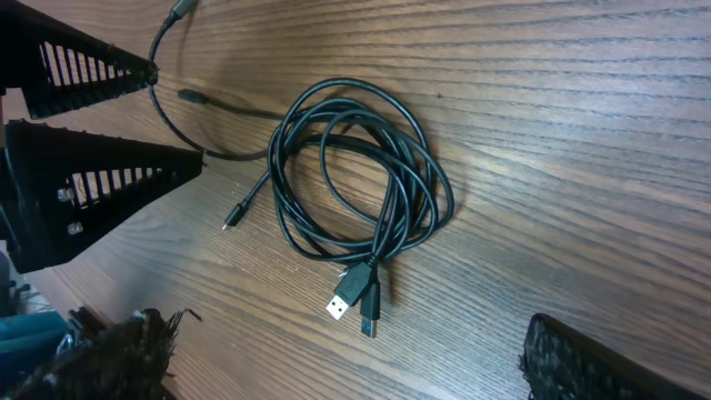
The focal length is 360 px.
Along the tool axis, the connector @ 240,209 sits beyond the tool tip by 21.7cm.
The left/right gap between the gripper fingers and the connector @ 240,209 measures 10.1cm to the left.
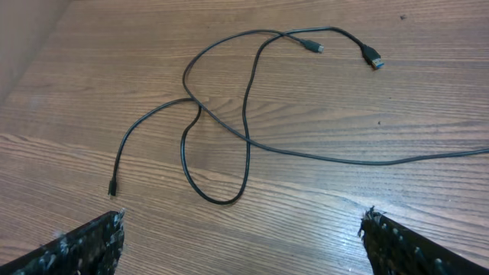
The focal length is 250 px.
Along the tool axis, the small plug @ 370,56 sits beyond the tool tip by 31.7cm.
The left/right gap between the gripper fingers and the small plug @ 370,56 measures 18.8cm to the right.
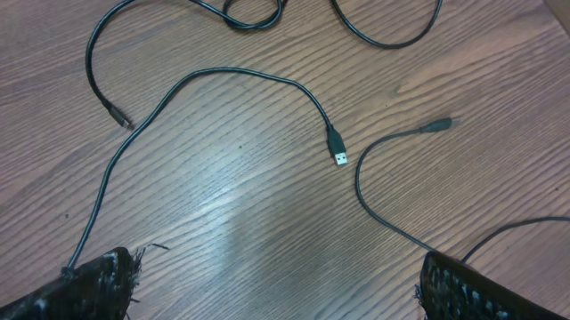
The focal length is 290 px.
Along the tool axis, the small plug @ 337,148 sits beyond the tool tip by 22.8cm.
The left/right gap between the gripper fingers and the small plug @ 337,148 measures 6.0cm to the right.
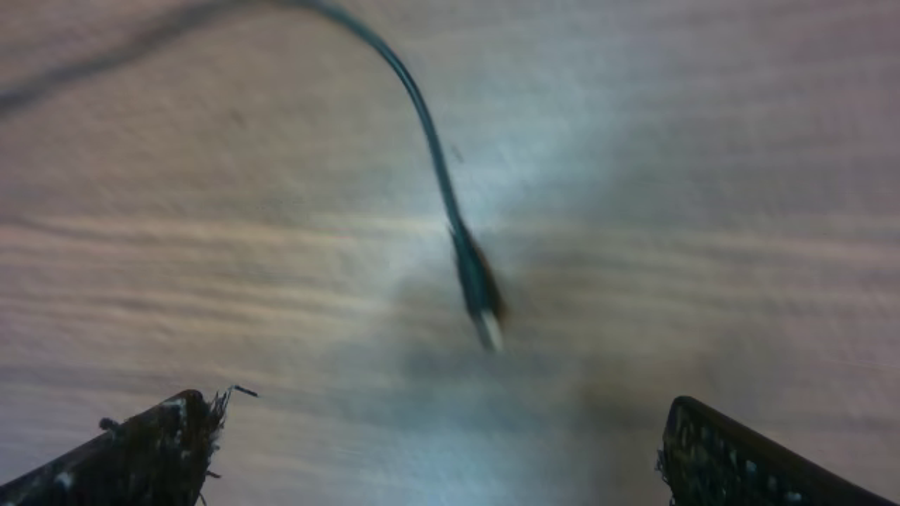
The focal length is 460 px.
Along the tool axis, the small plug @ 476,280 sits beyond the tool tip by 9.3cm.
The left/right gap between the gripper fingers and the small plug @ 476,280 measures 1.2cm to the right.
